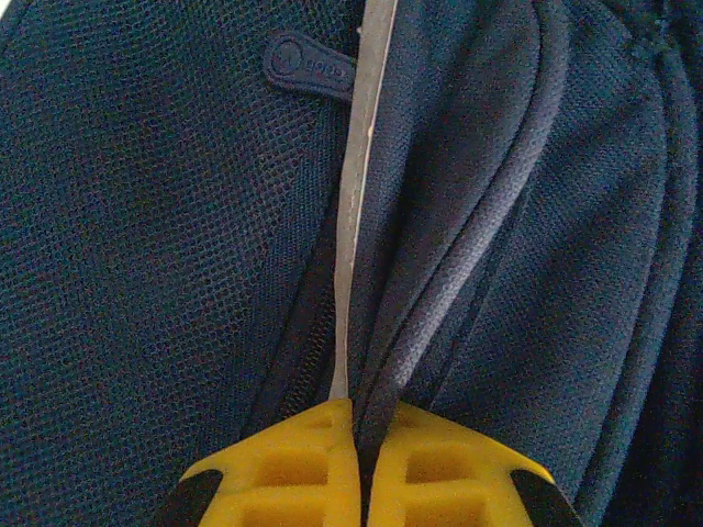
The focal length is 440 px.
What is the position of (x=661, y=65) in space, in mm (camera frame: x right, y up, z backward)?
(77, 50, -106)

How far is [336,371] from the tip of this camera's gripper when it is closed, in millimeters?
12

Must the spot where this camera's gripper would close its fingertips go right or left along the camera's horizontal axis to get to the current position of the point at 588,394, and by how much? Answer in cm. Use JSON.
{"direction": "right", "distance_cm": 4.5}

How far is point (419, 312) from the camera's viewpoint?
0.232 feet

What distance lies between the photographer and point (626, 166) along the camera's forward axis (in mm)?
98

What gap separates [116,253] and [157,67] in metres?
0.049

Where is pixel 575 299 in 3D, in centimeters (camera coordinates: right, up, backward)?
(4.7, -0.7, -9.0)

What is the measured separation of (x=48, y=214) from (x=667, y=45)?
0.159m

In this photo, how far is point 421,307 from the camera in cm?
7.1

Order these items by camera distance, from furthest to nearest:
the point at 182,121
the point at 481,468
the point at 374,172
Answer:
the point at 182,121
the point at 374,172
the point at 481,468

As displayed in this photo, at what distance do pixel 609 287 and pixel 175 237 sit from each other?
0.321 ft

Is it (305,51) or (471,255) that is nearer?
(471,255)

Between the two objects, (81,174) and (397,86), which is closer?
(397,86)

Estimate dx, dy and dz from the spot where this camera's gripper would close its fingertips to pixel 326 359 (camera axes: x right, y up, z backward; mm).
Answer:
(-7, 13, -6)

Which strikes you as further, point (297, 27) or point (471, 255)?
point (297, 27)

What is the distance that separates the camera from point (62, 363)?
3.96 inches

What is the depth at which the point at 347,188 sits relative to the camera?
91mm

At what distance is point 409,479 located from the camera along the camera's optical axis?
7.2cm

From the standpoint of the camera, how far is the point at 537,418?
8.3cm

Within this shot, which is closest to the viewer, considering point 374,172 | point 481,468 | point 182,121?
point 481,468

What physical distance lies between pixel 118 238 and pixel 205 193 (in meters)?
0.025

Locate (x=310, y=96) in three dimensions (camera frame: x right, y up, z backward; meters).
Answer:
(-0.009, 0.040, -0.102)

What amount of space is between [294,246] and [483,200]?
46mm

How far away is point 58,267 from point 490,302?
0.102m

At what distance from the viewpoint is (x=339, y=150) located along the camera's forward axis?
0.101 m

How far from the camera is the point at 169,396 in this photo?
0.330 ft
